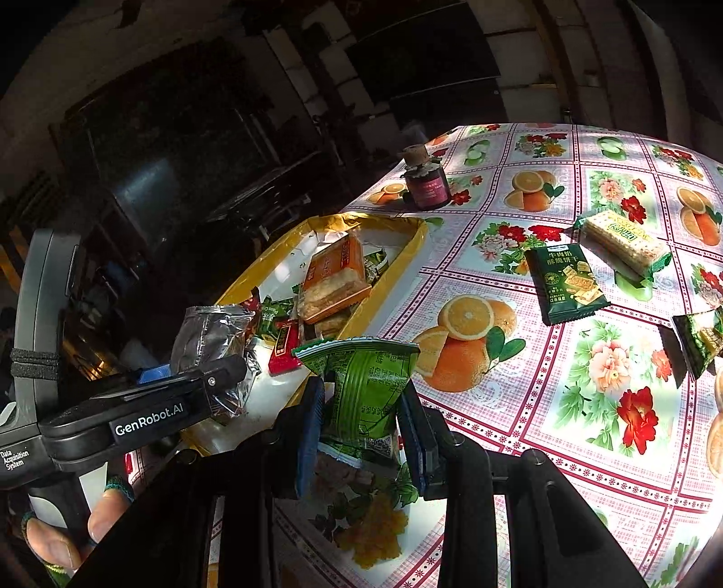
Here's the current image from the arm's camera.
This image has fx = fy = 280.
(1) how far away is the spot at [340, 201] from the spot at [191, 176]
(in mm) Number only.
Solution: 2049
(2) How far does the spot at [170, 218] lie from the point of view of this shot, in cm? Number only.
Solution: 231.0
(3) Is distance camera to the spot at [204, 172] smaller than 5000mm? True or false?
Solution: True.
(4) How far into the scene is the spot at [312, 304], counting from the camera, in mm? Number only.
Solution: 228
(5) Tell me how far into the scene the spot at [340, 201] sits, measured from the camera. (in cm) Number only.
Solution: 161.2
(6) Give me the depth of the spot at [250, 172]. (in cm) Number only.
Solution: 286.8
